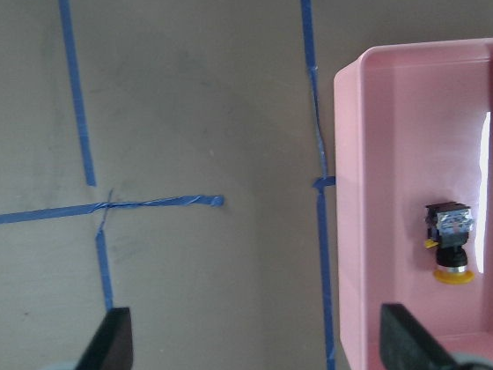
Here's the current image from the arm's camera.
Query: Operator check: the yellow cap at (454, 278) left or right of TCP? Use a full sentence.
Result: To grasp the yellow cap at (454, 278), the jaws have to slide right.
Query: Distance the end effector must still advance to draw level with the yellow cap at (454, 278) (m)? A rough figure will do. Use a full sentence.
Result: Ignoring sideways offset, the yellow cap at (454, 278) is ahead of the fingertips along the approach axis by 0.24 metres.
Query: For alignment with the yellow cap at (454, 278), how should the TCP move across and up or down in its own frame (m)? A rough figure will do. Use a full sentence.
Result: Aligning the claw with the yellow cap at (454, 278) in the gripper's frame takes 0.22 metres right and 0.08 metres down.
